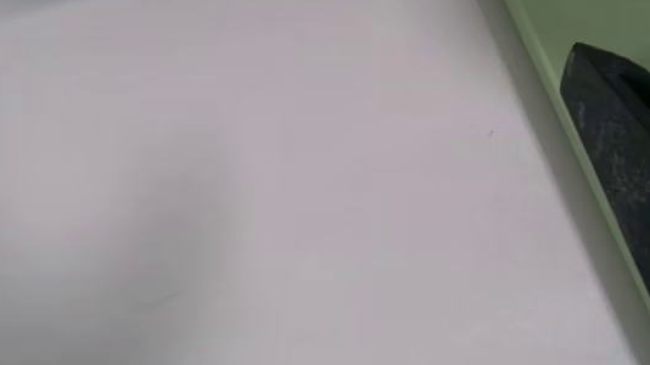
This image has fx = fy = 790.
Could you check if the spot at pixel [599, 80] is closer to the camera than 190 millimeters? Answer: yes
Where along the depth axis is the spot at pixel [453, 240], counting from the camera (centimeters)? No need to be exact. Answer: Approximately 28 centimeters.
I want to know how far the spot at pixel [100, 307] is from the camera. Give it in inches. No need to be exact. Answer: I'd say 11 inches.
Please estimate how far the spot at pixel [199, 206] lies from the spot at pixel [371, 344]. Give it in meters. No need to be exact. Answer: That's roughly 0.07 meters.
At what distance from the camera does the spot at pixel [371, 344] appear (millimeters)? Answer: 267 millimeters, roughly.
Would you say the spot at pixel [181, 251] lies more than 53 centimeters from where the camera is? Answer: no
